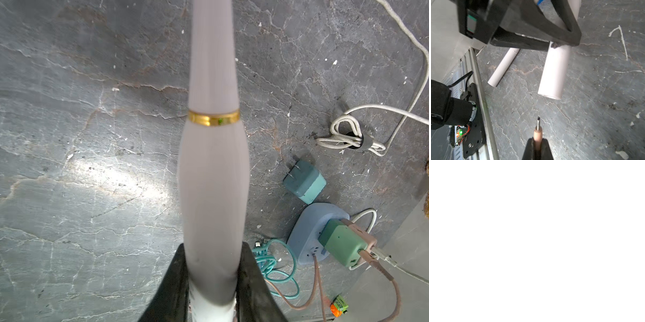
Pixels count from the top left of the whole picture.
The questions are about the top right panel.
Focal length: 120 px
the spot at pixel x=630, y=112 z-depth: 0.155 metres
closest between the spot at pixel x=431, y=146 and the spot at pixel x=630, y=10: The spot at pixel x=630, y=10
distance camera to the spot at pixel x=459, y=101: 0.293 metres
